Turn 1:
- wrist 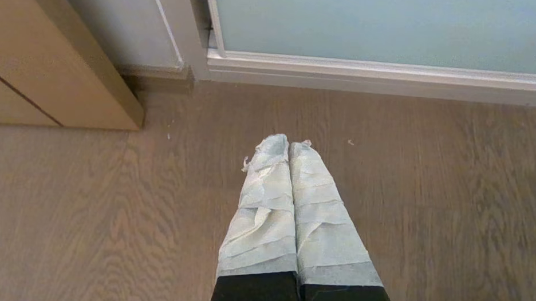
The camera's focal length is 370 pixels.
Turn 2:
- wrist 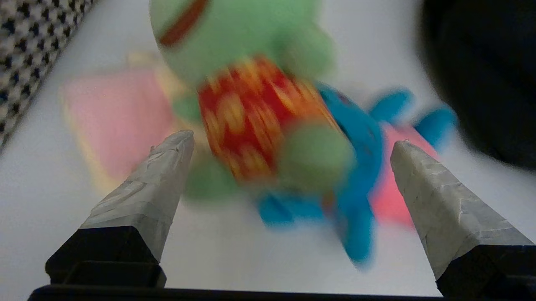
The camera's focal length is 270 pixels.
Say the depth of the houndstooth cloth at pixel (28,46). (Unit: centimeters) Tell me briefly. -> Around 23.9 centimeters.
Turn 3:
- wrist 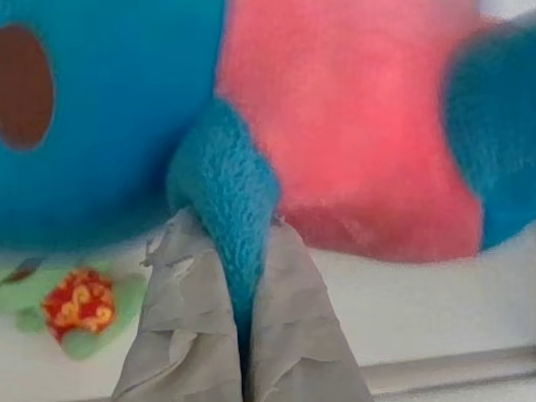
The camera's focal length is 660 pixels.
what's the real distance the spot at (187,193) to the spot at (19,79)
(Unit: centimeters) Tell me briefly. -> That's roughly 3.5 centimeters.
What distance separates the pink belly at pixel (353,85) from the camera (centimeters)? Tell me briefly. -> That's 12.0 centimeters.
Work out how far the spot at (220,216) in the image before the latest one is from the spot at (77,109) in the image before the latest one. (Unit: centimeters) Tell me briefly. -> Close to 14.2 centimeters.
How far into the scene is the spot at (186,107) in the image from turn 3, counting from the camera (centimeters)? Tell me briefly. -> It's 11.8 centimeters away.
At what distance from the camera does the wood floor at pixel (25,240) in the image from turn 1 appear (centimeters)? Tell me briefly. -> About 65.3 centimeters.
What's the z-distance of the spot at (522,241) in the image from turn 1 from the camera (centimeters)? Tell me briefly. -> Its depth is about 69.4 centimeters.
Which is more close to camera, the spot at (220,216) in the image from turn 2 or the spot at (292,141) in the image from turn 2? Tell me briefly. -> Pretty sure it's the spot at (292,141) in the image from turn 2.
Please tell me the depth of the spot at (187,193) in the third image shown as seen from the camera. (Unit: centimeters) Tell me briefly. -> Depth: 11.5 centimeters.
